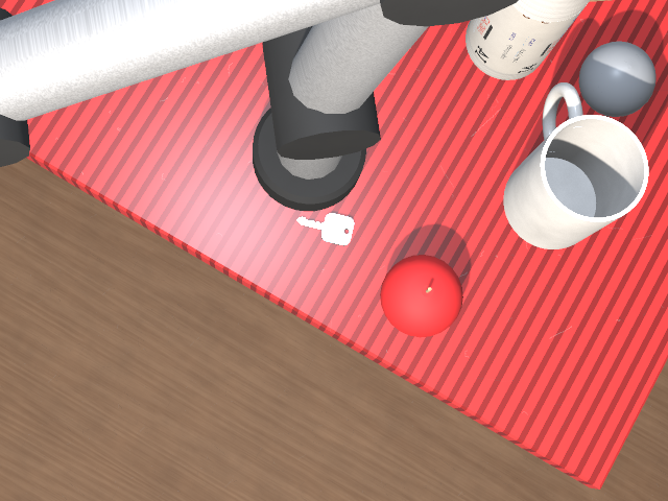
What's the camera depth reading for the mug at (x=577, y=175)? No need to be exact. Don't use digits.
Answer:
Eight hundred sixty millimetres
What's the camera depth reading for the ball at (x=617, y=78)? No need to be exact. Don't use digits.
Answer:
Eight hundred twenty-two millimetres
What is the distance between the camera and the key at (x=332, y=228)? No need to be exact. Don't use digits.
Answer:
Eight hundred forty millimetres
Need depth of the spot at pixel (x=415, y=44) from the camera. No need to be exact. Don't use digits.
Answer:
Eight hundred seventy-two millimetres
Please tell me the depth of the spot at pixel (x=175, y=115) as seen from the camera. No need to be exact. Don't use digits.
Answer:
Eight hundred forty-eight millimetres
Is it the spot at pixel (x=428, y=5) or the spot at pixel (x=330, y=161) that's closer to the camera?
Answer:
The spot at pixel (x=428, y=5)
